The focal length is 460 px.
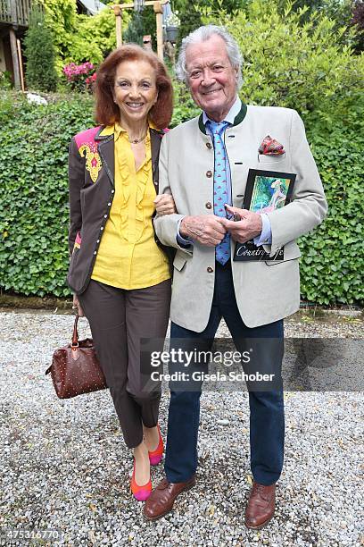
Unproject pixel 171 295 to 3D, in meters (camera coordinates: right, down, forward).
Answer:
(-0.05, 0.11, 2.22)

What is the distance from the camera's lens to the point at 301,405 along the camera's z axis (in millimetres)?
3307

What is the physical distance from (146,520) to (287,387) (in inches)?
66.1

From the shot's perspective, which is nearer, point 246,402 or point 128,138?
point 128,138

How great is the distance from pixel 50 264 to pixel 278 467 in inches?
147

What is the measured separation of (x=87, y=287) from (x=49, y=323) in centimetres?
297

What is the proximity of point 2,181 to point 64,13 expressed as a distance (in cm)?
1473

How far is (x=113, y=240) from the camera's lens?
217 centimetres

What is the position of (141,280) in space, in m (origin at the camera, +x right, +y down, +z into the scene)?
(-0.19, 0.03, 2.17)

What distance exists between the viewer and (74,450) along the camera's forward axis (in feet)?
9.18

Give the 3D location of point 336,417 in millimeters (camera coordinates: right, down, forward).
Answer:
(1060, 986, 3143)

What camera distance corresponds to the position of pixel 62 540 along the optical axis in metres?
2.16

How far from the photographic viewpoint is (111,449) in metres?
2.80

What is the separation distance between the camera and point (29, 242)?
5.13 metres

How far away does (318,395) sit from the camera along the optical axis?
3439mm

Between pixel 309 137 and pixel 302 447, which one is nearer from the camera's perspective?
pixel 302 447

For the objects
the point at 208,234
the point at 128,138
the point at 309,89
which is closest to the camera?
the point at 208,234

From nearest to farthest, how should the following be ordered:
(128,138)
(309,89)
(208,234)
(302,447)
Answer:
(208,234)
(128,138)
(302,447)
(309,89)

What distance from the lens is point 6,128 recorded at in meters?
5.26

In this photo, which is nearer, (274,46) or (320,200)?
(320,200)

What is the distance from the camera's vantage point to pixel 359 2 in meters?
11.5

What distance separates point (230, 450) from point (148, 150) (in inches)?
70.8

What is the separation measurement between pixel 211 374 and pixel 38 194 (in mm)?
2769
